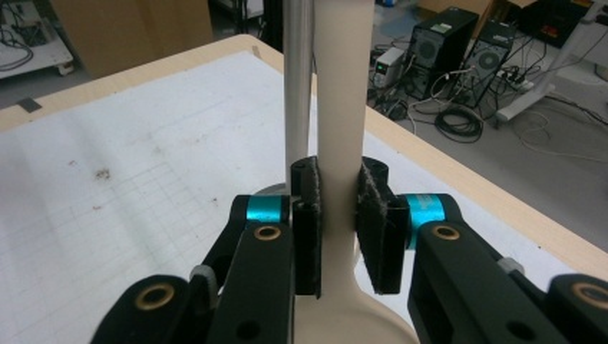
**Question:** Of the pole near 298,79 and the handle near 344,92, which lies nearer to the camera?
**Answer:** The nearer one is the handle.

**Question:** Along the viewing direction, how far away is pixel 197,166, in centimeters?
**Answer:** I'd estimate 41.7 cm.

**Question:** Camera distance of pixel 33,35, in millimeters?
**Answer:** 1691 mm, roughly.

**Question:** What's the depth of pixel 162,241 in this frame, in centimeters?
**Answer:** Maybe 33.9 cm.

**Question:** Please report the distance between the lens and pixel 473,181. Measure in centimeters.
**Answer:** Close to 41.5 cm.

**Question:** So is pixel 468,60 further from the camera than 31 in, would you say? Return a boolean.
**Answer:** True

